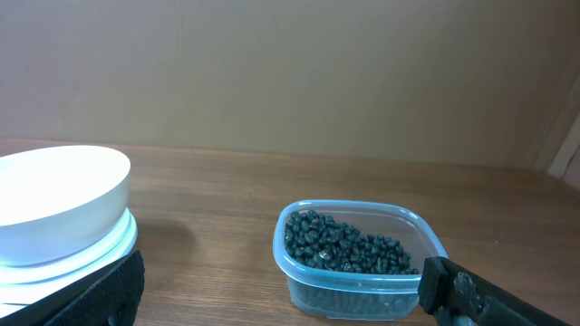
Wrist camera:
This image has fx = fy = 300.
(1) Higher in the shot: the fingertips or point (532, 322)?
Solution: In the shot, the fingertips appear higher than point (532, 322).
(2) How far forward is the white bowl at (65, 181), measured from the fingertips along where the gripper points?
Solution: About 25.1 centimetres along the axis.
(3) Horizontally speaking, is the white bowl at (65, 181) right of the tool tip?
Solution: nope
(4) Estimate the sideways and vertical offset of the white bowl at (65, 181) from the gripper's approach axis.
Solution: Go 28.2 centimetres left and 10.4 centimetres down.
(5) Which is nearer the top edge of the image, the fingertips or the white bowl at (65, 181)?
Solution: The white bowl at (65, 181) is closer to the top edge than the fingertips.
